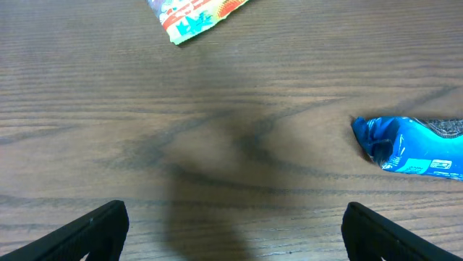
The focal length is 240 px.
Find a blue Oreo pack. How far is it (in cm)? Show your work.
Position in the image: (414, 146)
Endpoints: (406, 173), (409, 118)
Size in pixels = √((409 - 406)² + (173 - 118)²) = 55 px
Real size ≈ 4.1 cm
Depth = focal length × real size / size in pixels = 240 × 4.1 / 55 = 17.9 cm
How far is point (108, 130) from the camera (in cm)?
21.3
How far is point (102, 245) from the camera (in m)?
0.082
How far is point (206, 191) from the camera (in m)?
0.194
